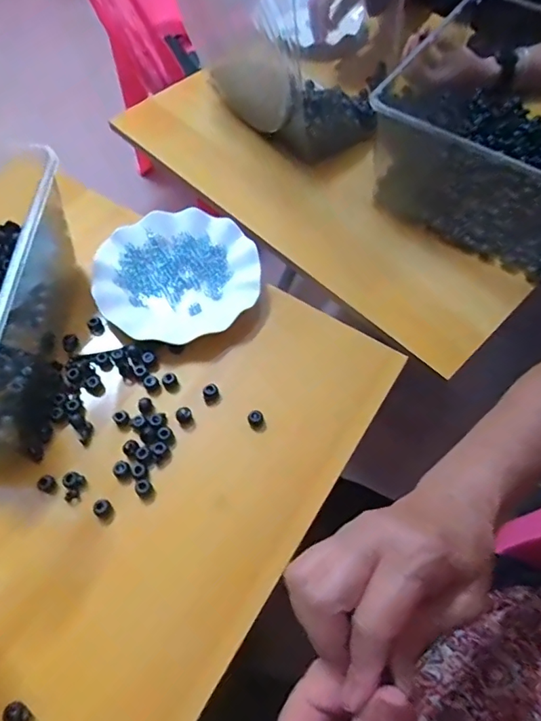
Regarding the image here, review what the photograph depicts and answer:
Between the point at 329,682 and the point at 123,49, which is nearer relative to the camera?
the point at 329,682

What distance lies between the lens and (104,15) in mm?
1017

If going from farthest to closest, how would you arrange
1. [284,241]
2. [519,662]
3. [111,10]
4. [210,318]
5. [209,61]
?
1. [111,10]
2. [209,61]
3. [284,241]
4. [210,318]
5. [519,662]

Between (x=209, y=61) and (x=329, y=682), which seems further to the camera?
(x=209, y=61)

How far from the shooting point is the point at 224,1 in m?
0.652

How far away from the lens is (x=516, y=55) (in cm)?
80.7

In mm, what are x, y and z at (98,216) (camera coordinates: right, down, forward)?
(-238, -200, 683)

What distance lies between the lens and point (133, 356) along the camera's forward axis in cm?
51.9

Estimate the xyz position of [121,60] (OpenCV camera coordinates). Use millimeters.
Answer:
(-331, -664, 1089)

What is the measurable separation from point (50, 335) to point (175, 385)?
14.3cm

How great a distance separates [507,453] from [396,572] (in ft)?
0.439

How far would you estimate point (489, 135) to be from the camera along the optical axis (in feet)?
2.179

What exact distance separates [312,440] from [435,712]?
0.249m

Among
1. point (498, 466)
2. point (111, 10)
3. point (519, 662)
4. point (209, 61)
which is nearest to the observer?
point (498, 466)

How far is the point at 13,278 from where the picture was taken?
40.0 cm

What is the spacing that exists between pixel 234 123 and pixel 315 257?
11.88 inches

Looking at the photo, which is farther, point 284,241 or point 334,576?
point 284,241

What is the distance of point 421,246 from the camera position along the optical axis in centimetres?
60.4

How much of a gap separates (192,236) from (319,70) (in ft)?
1.309

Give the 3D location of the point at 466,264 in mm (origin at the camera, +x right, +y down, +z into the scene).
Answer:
(243, -119, 610)

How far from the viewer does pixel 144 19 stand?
871 mm

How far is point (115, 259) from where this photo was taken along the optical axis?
57.6cm

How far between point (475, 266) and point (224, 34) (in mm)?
469
